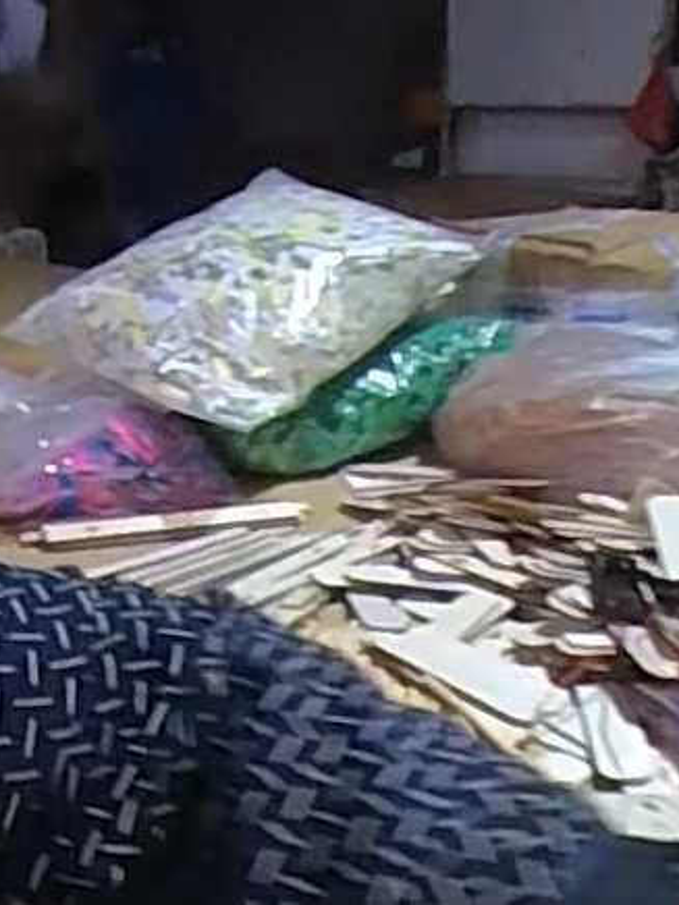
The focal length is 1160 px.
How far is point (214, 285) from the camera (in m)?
0.98
